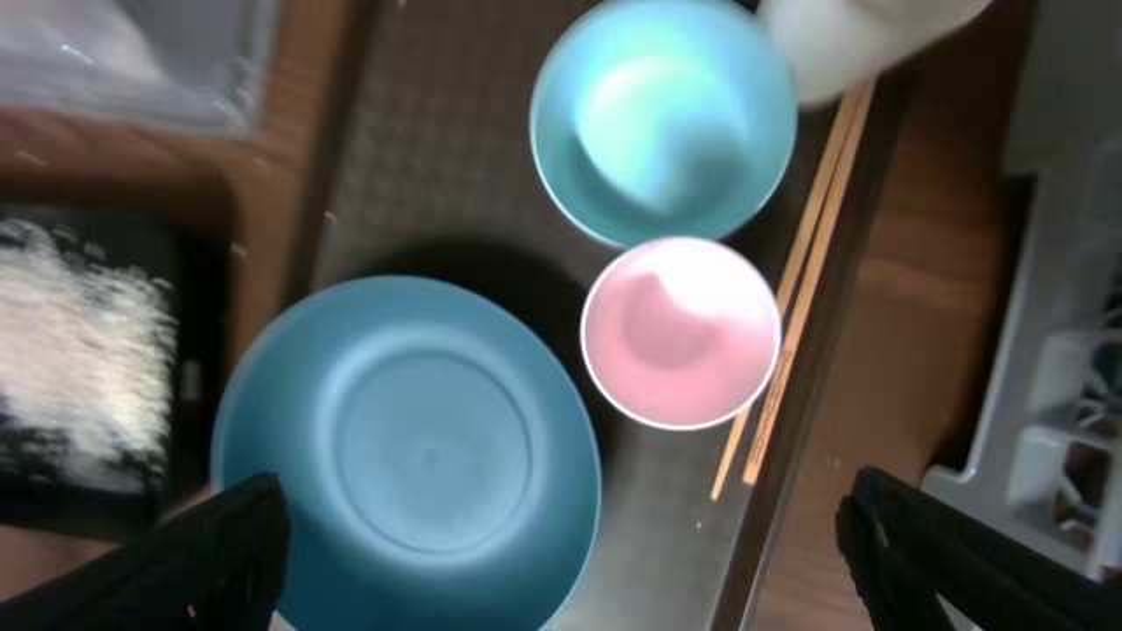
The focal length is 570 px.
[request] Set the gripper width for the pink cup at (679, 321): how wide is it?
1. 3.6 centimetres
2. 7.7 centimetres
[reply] 2
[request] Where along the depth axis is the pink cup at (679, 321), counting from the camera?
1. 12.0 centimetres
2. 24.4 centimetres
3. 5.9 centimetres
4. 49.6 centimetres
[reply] 2
